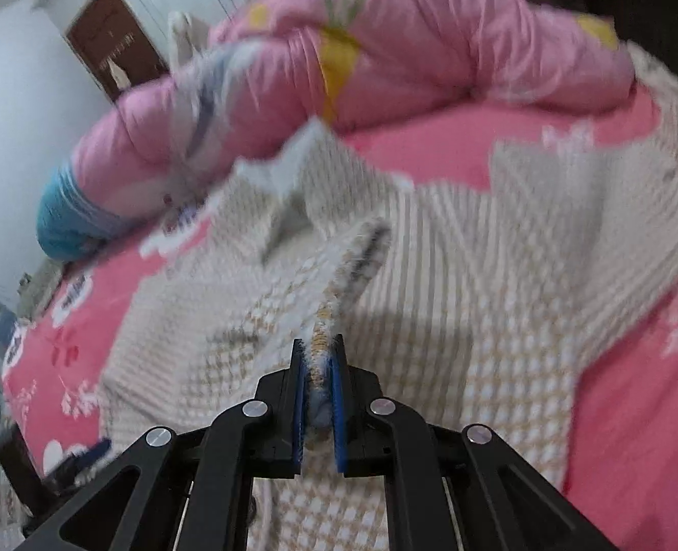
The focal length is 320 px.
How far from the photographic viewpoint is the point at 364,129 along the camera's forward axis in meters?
0.464

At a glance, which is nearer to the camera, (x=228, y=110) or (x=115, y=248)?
(x=228, y=110)

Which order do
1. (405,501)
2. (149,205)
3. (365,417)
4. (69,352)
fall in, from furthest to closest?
(149,205) > (69,352) > (365,417) > (405,501)

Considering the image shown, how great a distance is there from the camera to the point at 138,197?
53.1 cm

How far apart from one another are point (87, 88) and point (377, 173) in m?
3.065

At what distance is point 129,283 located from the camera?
0.476 m

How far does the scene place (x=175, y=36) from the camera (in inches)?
28.56

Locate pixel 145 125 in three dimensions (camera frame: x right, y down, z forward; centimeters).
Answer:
(-33.4, -26.4, 43.1)

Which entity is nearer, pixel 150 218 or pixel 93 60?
pixel 150 218

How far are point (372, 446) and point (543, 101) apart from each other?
0.487m

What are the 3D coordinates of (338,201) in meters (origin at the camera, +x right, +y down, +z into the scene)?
(0.000, -0.067, 0.282)

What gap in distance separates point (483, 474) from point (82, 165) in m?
0.699

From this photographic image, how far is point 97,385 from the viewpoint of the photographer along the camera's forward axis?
1.040 feet

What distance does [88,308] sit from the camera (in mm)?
495

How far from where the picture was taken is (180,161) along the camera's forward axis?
51.5 centimetres

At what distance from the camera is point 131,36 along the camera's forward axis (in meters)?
1.463

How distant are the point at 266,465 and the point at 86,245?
801 millimetres

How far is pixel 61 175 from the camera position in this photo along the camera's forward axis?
1.434ft

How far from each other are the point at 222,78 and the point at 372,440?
1.741ft

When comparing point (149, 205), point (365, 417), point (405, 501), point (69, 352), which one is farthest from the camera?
point (149, 205)

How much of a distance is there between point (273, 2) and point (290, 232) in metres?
0.391

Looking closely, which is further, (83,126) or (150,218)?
(83,126)

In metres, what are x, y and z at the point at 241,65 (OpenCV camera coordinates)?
(-0.146, -0.329, 0.398)
